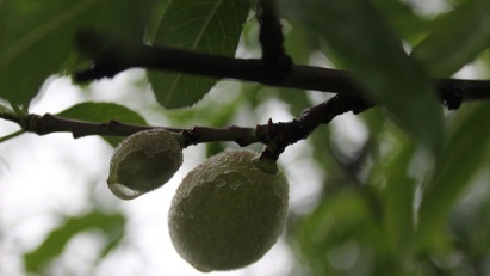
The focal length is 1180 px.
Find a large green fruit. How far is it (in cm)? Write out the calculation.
Location: (228, 212)
Opposite edges: (183, 257), (279, 171)
Size in the image = sqrt((279 - 183)^2 + (257 - 171)^2) = 129 px
Physical size ≈ 3.1 cm
Distance = focal length * physical size / size in the image = 1180 * 3.1 / 129 = 28.4 cm
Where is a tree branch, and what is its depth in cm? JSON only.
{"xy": [204, 134], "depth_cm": 27.4}
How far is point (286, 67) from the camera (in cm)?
24.2
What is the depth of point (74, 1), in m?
0.248
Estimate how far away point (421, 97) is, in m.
0.207
